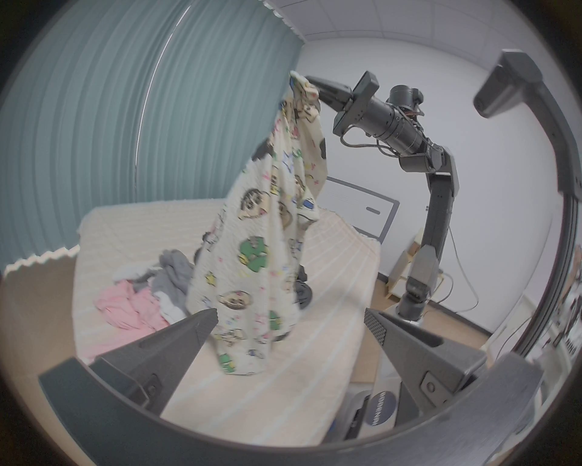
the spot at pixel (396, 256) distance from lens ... 1.47 metres
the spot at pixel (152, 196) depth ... 1.12 metres
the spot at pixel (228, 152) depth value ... 1.61 metres
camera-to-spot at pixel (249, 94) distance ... 1.40 metres
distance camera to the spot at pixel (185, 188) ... 1.37 metres
